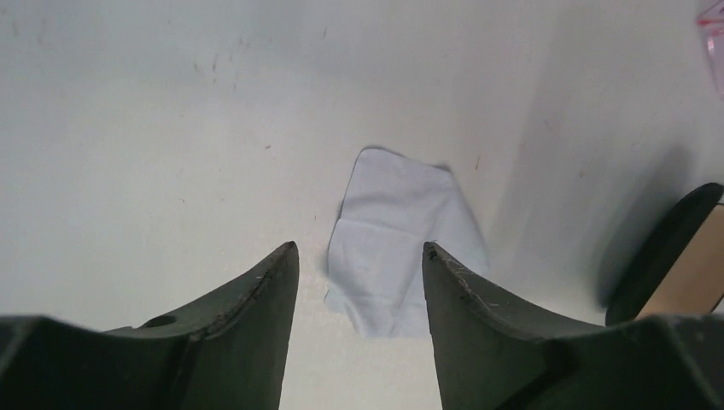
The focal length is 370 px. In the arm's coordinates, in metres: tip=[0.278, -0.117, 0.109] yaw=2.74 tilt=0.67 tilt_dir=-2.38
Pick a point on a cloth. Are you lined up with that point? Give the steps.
Cloth: pixel (405, 211)
Going straight down, the gripper lands at: (314, 192)
Offset right in the image ≈ 0.067 m
Offset up in the image ≈ -0.019 m
Image right, in the arm's axes = (cos(yaw), sin(yaw)) = (cos(2.74), sin(2.74)) = (-0.920, 0.391)
Image up, in the arm's axes = (-sin(yaw), cos(yaw)) = (-0.391, -0.920)
Move = offset right × image right + offset up × image up = 0.067 × (-0.920, 0.391) + (-0.019) × (-0.391, -0.920) = (-0.054, 0.044) m
New position = tip + move = (0.278, -0.117) + (-0.054, 0.044) = (0.224, -0.073) m
Distance to move = √((-0.054)² + 0.044²) = 0.070 m
Lined up (within 0.02 m)? 0.070 ≥ 0.02, so no
